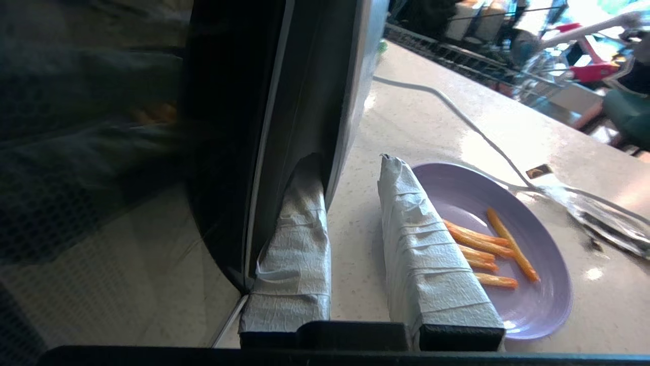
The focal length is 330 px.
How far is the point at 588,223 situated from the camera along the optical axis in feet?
1.371

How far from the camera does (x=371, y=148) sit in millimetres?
405

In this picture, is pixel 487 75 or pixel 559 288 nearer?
pixel 559 288

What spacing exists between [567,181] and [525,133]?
0.330ft

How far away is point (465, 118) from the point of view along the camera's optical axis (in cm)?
50.3

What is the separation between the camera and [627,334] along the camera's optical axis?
0.326m

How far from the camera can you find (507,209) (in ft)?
1.229

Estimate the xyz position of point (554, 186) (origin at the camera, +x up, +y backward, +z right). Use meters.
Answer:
(-0.002, -0.436, 0.308)

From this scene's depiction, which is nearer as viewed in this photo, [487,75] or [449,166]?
[449,166]

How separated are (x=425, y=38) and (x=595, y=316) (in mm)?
850

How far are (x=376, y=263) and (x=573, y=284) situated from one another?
0.754 feet

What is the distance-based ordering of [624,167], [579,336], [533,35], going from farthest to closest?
1. [533,35]
2. [624,167]
3. [579,336]

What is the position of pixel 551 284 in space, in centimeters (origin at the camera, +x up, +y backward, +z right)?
(-9.9, -32.2, 22.5)

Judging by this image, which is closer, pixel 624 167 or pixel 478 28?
pixel 624 167

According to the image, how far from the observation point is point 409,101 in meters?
0.498

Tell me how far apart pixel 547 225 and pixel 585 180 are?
149 mm

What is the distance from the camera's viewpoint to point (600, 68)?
31.75 inches

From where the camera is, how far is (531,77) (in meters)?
0.904

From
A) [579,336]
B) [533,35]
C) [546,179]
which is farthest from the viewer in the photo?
[533,35]

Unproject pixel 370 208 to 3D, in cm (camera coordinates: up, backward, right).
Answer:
(-2.4, -34.3, 4.7)

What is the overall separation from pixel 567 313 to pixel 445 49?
0.858 metres

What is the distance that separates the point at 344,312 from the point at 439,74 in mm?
473

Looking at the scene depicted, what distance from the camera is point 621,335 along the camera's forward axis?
1.064 ft
